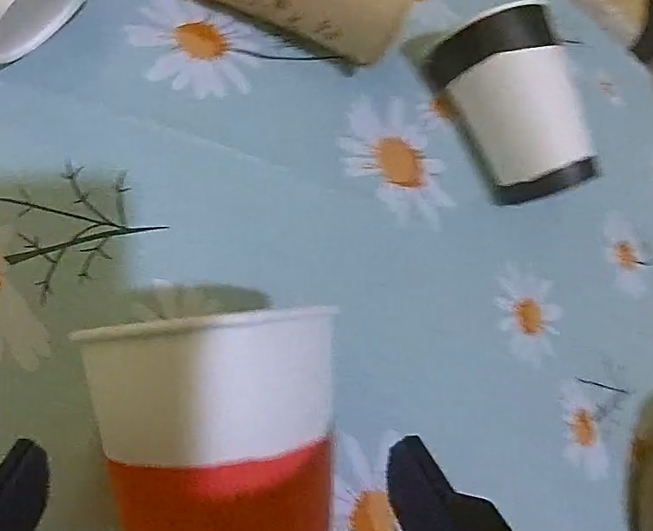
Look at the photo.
distance camera to point 650,158 - 414 mm.
distance camera to point 237,341 - 112 mm.
distance camera to point 260,346 - 115 mm.
distance camera to point 82,79 - 184 mm.
distance camera to point 339,333 - 208 mm.
